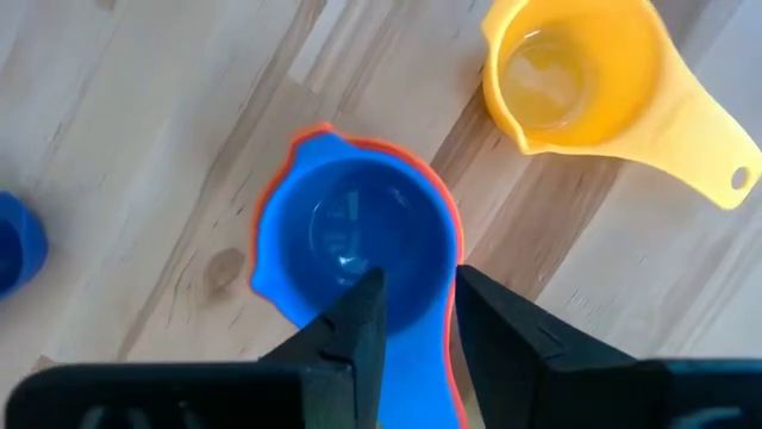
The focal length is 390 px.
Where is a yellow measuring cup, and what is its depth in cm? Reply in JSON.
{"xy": [593, 89], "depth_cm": 18.8}
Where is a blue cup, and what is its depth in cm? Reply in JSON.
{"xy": [355, 216], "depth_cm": 18.2}
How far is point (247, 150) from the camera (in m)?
0.205
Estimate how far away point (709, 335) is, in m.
0.207
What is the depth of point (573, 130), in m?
0.184
